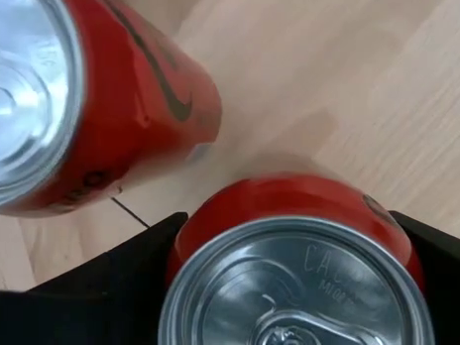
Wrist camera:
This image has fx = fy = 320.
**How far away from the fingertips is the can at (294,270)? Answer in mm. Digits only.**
41

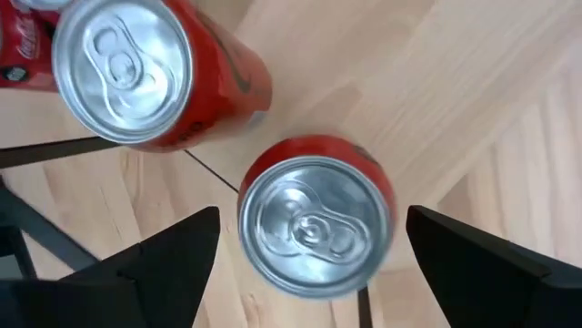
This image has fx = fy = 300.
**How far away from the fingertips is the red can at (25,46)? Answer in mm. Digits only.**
200

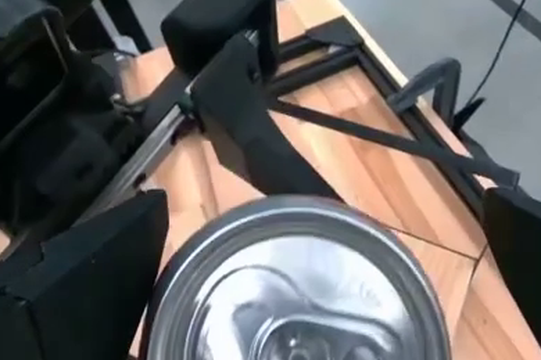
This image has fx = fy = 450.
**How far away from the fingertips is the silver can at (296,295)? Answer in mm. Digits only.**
31

